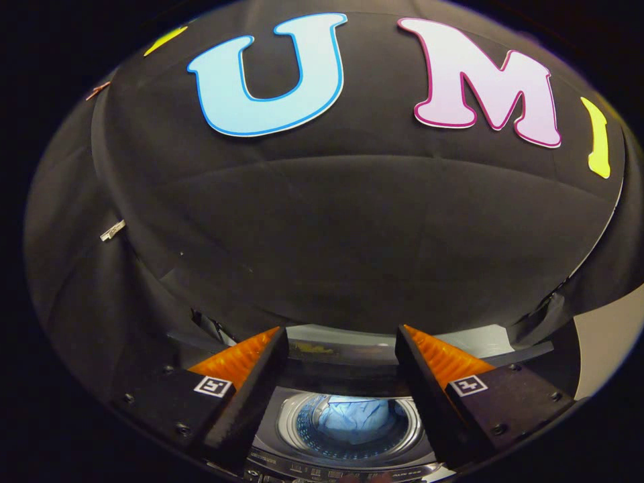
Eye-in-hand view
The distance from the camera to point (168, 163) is 424 millimetres.
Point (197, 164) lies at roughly 423 millimetres from the camera.
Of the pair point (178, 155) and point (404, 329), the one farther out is point (178, 155).
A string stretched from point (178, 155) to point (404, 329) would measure 582 millimetres.
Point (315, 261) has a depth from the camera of 560 millimetres.
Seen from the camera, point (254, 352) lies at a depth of 111 millimetres.
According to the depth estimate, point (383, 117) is 306 millimetres from the camera.
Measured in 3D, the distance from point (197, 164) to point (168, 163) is 108 millimetres.
